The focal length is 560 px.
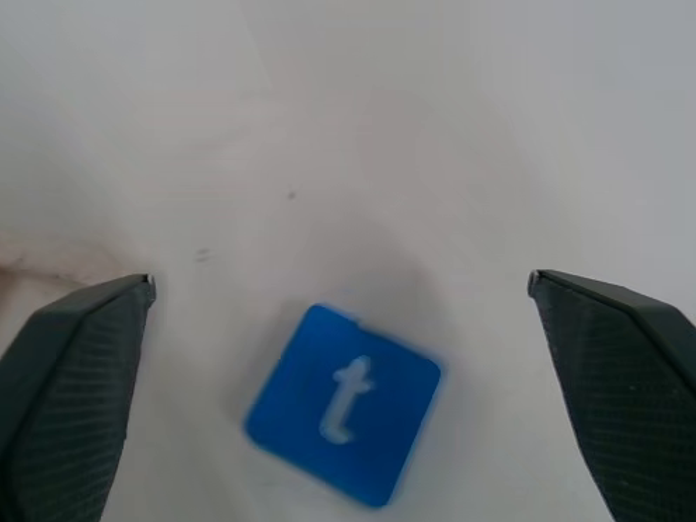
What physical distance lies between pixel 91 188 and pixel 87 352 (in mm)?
81

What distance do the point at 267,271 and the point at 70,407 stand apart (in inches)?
2.94

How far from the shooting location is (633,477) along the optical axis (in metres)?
0.07

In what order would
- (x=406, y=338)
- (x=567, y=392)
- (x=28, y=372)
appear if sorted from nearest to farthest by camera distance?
(x=28, y=372), (x=567, y=392), (x=406, y=338)

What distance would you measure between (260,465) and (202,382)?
0.02 meters

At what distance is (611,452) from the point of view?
0.08 metres

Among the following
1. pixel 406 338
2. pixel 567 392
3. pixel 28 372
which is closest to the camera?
pixel 28 372

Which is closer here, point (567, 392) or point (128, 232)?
point (567, 392)

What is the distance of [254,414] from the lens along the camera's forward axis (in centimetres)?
11.6

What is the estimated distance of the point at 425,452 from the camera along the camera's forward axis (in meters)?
0.12

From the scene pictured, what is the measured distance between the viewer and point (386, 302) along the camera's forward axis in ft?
0.45

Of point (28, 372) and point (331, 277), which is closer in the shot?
point (28, 372)

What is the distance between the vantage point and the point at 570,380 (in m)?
0.09

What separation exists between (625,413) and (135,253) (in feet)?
0.36

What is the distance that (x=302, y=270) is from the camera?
5.48 inches

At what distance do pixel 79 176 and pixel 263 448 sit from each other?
85mm

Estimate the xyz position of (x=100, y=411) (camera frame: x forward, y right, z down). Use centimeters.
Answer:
(7.6, -3.5, 2.1)

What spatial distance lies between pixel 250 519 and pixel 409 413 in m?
0.04

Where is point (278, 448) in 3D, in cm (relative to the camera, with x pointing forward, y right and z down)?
(11.4, -1.4, 3.8)

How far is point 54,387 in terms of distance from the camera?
0.06 m

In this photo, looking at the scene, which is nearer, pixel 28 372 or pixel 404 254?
pixel 28 372

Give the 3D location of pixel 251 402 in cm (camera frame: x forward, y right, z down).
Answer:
(12.4, -2.2, 3.2)

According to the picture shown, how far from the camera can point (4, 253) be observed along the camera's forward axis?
0.13 m
